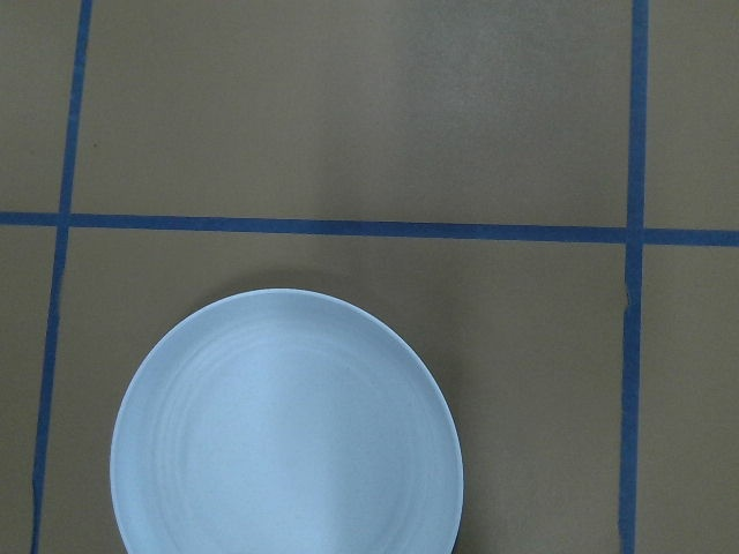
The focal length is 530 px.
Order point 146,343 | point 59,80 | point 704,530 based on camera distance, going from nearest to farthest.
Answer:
point 704,530, point 146,343, point 59,80

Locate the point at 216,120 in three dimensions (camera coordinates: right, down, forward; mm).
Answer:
(-113, -113, 391)

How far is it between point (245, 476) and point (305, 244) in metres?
0.164

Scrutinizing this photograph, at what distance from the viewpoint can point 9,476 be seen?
1.305 feet

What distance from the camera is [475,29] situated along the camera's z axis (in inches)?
14.37

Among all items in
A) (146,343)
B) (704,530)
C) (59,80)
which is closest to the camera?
(704,530)

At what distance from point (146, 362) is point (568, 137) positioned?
31.7 cm

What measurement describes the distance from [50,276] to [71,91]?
14.4 cm

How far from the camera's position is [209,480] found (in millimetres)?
367

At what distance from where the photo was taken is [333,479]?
1.167 ft

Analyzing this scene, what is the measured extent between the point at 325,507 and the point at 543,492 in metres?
0.142

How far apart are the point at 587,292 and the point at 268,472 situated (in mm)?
243

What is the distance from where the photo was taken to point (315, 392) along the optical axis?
14.27 inches

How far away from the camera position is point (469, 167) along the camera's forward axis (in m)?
0.359

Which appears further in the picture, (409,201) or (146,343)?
(146,343)

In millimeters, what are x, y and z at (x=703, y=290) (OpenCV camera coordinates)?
(207, 9, 331)

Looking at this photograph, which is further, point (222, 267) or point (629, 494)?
point (222, 267)

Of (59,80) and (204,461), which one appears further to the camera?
(59,80)

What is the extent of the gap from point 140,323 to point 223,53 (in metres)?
0.208

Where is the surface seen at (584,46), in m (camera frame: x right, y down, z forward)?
(0.141, -0.151, 0.352)

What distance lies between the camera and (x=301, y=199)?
0.377 metres

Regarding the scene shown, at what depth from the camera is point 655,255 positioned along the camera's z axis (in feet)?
1.105

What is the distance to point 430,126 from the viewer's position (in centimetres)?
36.5
